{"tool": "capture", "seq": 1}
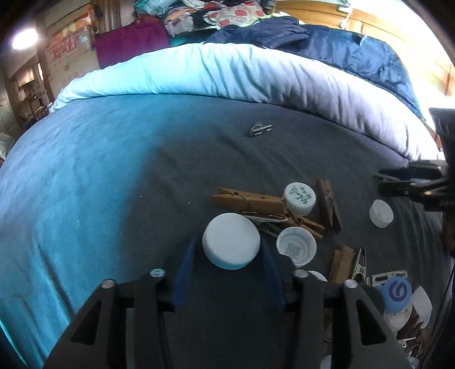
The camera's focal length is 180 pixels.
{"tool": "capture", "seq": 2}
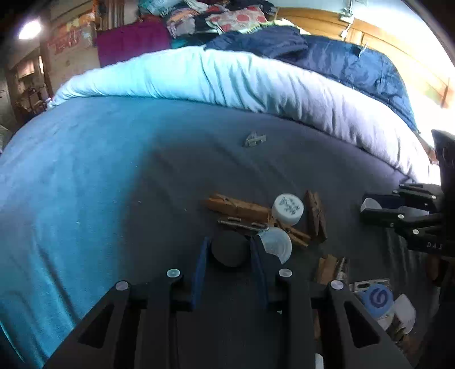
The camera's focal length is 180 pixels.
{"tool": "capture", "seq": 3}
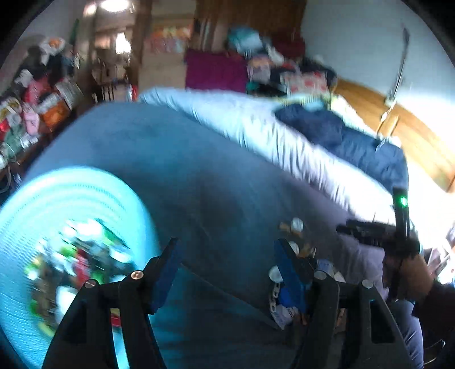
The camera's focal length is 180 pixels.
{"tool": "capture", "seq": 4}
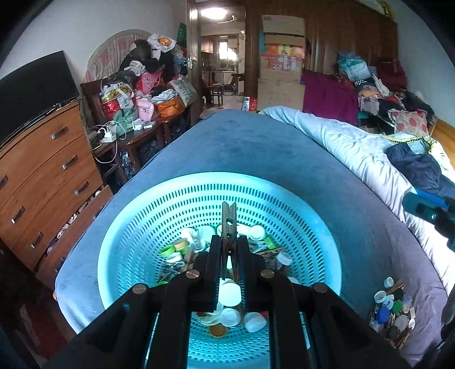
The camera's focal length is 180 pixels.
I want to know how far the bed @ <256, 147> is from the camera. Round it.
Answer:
0.71 meters.
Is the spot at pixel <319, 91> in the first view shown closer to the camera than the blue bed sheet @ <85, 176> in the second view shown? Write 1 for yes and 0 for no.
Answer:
0
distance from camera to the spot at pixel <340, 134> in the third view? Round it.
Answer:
0.56 meters.
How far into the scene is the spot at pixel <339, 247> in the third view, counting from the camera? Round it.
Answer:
0.36 meters.
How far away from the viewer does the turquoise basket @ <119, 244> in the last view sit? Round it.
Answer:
0.22 meters.
